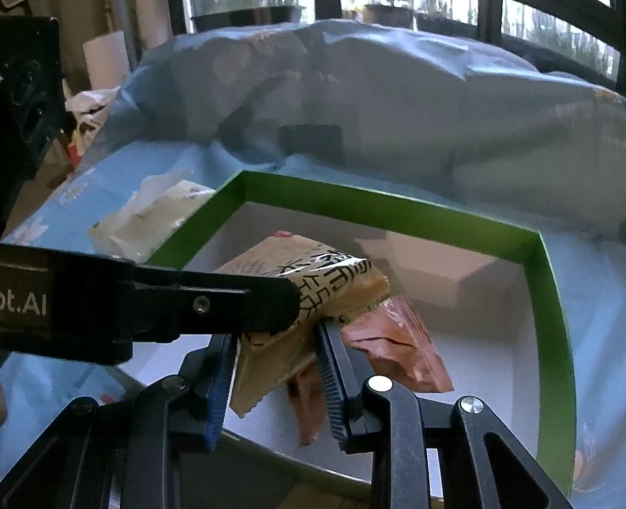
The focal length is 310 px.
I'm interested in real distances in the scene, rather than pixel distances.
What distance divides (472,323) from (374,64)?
1.236ft

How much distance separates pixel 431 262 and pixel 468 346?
81 mm

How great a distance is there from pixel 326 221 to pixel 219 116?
0.349 m

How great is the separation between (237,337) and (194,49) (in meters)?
0.603

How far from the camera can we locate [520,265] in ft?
0.745

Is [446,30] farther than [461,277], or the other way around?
[446,30]

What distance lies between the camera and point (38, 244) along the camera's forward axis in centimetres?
28.7

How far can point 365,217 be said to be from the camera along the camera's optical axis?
0.260 meters

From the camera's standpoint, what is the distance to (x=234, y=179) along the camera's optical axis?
0.263 meters

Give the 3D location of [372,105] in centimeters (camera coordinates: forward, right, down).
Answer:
(41.5, 9.1, -21.5)

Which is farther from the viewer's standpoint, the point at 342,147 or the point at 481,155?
the point at 342,147

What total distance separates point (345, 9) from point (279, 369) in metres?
1.200

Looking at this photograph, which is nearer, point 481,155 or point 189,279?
point 189,279

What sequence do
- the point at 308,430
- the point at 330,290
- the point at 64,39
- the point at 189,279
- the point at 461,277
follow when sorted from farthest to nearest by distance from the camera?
the point at 64,39 > the point at 461,277 > the point at 308,430 > the point at 330,290 > the point at 189,279

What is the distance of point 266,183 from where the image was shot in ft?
0.892

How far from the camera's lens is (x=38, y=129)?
0.088 meters

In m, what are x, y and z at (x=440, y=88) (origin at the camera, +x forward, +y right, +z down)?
(0.374, 0.189, -0.231)

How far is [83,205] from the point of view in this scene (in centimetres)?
35.1

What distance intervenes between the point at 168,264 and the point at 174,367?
0.245 feet

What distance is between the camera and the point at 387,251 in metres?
0.271

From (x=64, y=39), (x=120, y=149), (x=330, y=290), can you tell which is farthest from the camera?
(x=64, y=39)

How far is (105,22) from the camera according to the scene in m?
0.769

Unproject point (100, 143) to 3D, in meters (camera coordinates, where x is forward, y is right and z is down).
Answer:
(0.519, -0.442, -0.235)
